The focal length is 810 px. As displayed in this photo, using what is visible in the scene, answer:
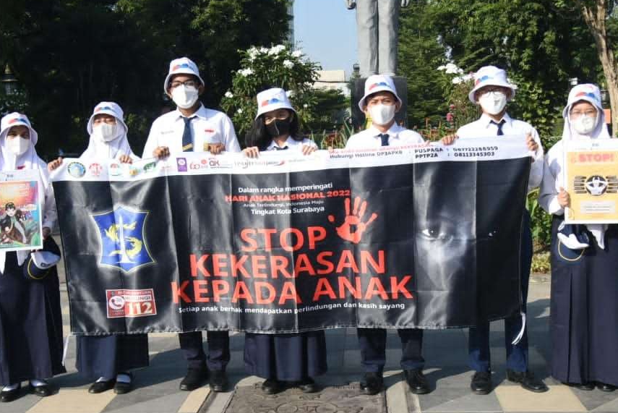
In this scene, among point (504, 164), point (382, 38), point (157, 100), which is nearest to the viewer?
point (504, 164)

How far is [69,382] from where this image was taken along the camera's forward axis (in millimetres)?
5845

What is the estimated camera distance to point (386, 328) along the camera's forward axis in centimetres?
517

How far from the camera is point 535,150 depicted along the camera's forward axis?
5.13m

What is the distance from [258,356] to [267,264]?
628mm

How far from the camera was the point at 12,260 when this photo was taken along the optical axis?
5.44m

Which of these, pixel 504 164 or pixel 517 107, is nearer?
pixel 504 164

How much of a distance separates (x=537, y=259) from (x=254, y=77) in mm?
11245

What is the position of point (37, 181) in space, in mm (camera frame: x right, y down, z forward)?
(-1798, -169, 5368)

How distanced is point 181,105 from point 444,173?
6.54 feet

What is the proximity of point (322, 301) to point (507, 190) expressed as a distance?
4.46 ft

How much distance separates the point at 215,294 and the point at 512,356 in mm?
1988

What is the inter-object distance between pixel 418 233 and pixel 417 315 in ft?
1.67

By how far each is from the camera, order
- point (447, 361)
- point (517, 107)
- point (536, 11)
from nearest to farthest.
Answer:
point (447, 361), point (517, 107), point (536, 11)

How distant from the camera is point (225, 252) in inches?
210

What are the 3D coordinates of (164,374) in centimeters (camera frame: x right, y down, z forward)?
(-105, 122, 602)

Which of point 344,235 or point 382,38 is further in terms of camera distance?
point 382,38

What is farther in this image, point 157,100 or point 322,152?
point 157,100

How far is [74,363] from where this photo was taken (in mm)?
6414

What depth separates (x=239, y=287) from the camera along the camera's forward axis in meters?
5.30

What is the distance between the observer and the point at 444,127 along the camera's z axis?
11922 mm

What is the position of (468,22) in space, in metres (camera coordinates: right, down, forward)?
(5.72, -6.59, 28.72)

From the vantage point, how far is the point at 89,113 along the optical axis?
32.9m
